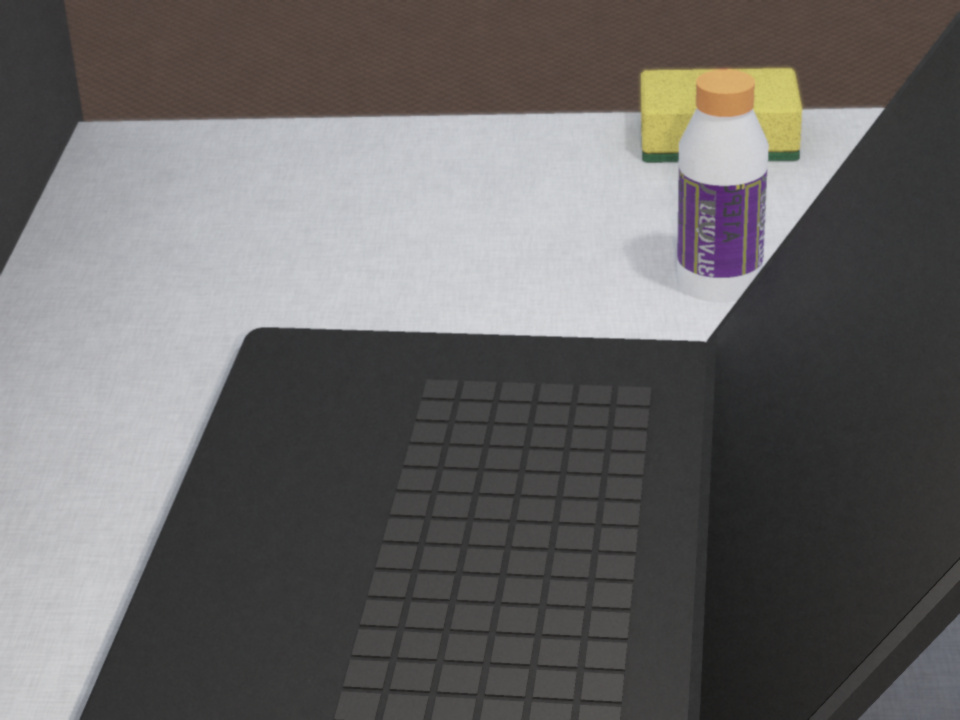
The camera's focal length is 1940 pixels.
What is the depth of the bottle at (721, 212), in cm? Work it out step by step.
Physical size ≈ 12.3 cm
Edges: (720, 301), (724, 70)
Size in pixels = sqrt((724 - 720)^2 + (301 - 70)^2) = 231 px
Depth = focal length * physical size / size in pixels = 1940 * 12.3 / 231 = 103.3 cm
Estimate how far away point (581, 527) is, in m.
0.855
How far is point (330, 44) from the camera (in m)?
3.691
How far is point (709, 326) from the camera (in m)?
1.018
